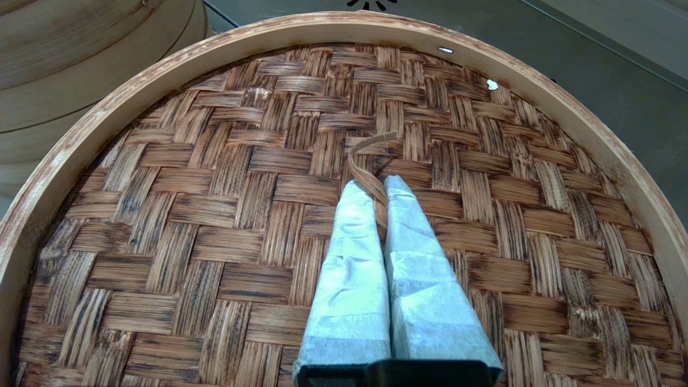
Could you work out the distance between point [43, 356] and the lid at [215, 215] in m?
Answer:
0.074
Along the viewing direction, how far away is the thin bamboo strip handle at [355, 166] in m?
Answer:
0.144
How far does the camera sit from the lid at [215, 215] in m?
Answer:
0.144
